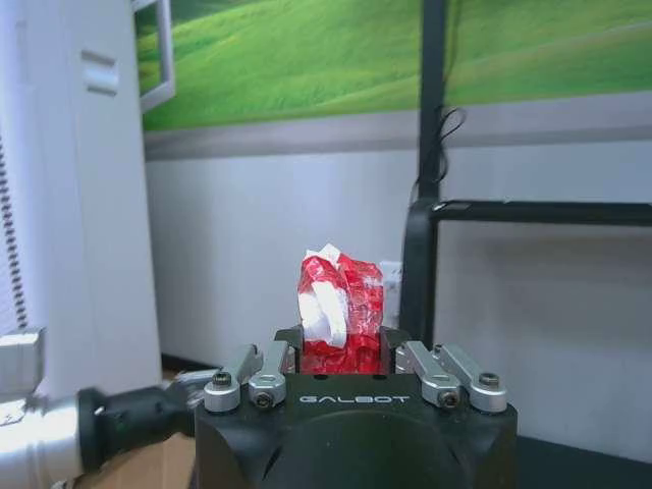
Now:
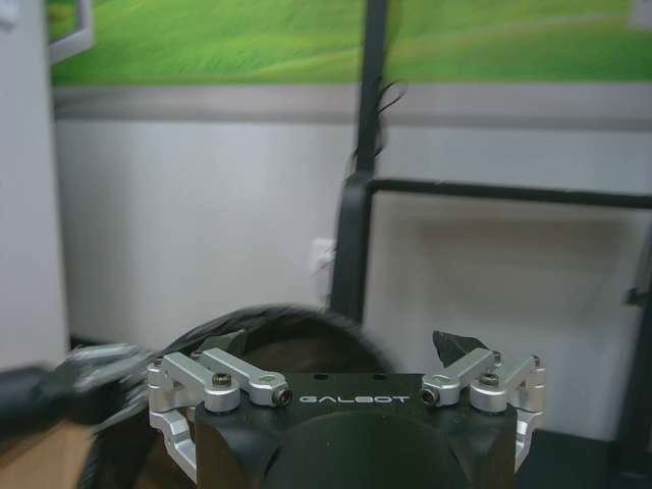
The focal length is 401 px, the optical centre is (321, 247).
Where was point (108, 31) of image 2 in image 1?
[188, 80]
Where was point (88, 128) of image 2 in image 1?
[172, 167]
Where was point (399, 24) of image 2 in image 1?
[458, 49]
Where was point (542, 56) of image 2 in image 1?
[614, 65]
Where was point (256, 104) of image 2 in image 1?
[320, 136]
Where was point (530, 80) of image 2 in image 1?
[601, 92]
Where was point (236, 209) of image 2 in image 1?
[306, 234]
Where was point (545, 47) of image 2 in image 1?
[618, 56]
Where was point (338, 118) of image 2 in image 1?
[401, 143]
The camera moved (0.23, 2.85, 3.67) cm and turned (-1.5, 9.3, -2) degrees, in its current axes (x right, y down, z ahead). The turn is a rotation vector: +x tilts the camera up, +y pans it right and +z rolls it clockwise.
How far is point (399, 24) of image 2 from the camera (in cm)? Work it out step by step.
Same point in image 1: (458, 49)
Lens distortion: small
With the camera's turn undone = (458, 49) rotated by (1.5, -9.3, 2) degrees = (397, 48)
Disparity in y = 48 - 24 = 24 px
Pixels from centre = 48 - 247 = -199 px
Depth = (focal length * move down - pixels from centre * move ahead) / disparity = (401 * 2.85 - (-199) * 3.67) / 24 = (1142.85 - (-730.33)) / 24 = 1873.18 / 24 = 78.0 cm
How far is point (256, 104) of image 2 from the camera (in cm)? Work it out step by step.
Same point in image 1: (320, 136)
Lens distortion: small
With the camera's turn undone = (320, 136) rotated by (1.5, -9.3, 2) degrees = (258, 122)
Disparity in y = 122 - 104 = 18 px
Pixels from centre = 122 - 247 = -125 px
Depth = (focal length * move down - pixels from centre * move ahead) / disparity = (401 * 2.85 - (-125) * 3.67) / 18 = (1142.85 - (-458.75)) / 18 = 1601.6 / 18 = 89.0 cm
